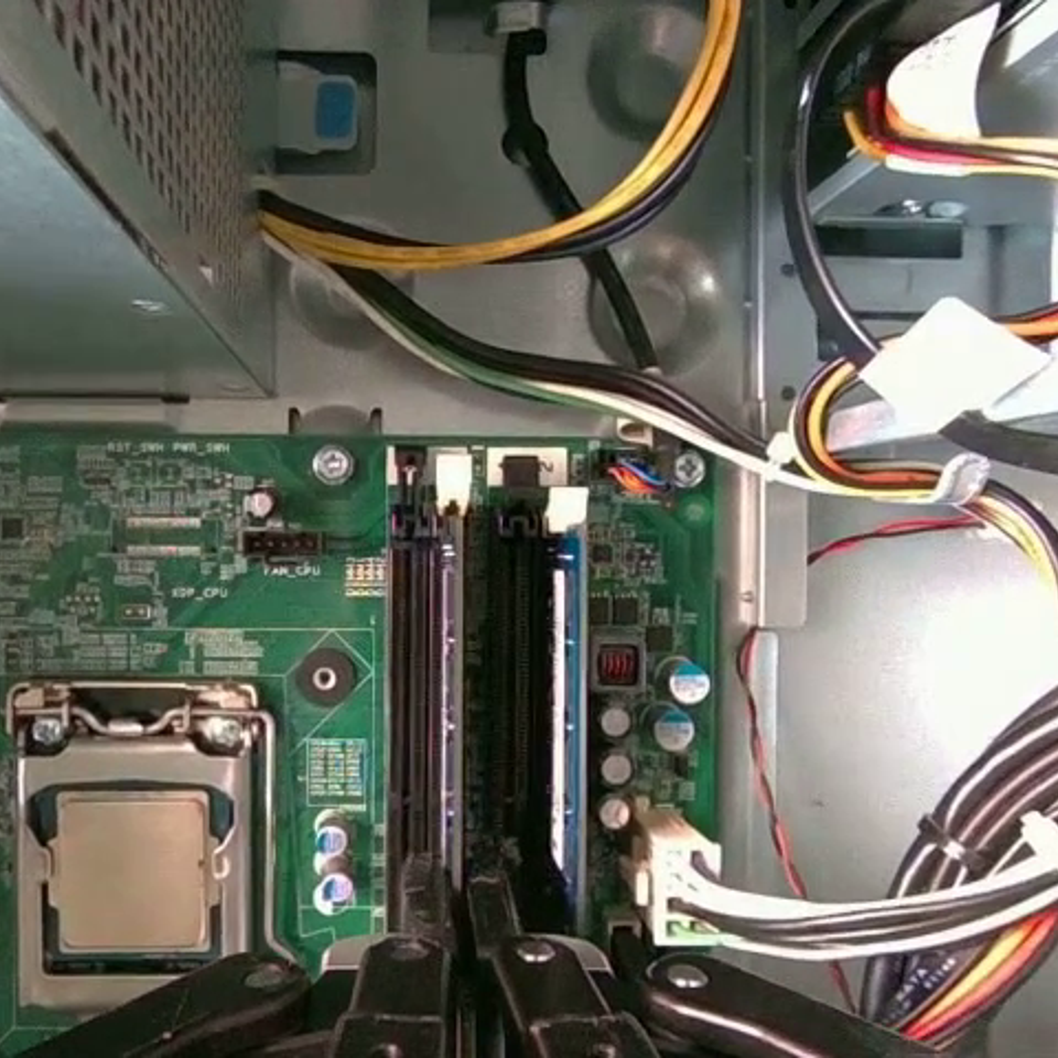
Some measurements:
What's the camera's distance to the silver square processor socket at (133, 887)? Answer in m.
I'd say 0.173 meters.
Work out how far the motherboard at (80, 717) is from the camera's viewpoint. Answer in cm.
The motherboard at (80, 717) sits about 17.5 centimeters away.
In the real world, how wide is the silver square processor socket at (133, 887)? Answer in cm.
About 3.2 centimeters.
